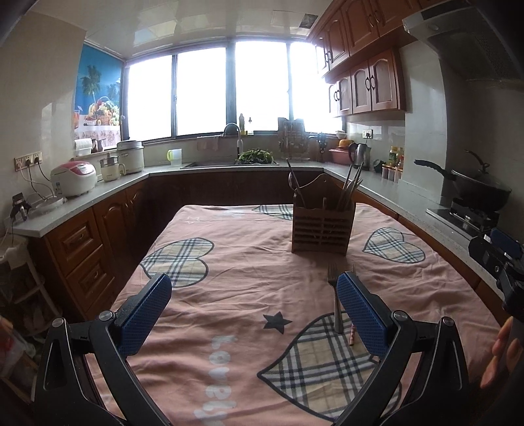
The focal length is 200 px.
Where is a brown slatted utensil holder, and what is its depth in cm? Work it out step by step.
Location: (319, 229)
Opposite edges: (321, 251), (325, 174)
Apparent size = √((325 − 321)² + (251 − 174)²) = 77 px
Actual size ≈ 18.8 cm
Distance = focal length × actual size ÷ apparent size = 200 × 18.8 ÷ 77 = 48.8 cm
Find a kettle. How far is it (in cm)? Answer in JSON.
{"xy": [359, 153], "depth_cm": 147.9}
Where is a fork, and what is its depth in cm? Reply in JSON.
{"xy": [331, 266], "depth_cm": 41.6}
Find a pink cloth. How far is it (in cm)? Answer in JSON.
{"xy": [199, 361], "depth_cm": 21.4}
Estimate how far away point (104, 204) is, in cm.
96.3
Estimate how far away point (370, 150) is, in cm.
157.2
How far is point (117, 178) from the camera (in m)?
1.340
